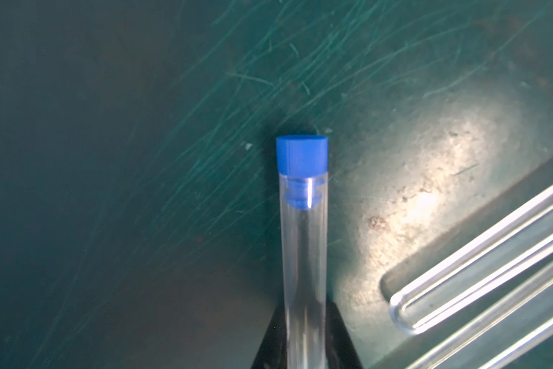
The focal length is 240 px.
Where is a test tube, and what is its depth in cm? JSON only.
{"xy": [301, 150], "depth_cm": 7.1}
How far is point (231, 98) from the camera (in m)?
0.075
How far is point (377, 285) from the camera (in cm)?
9.1
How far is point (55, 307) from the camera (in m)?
0.094
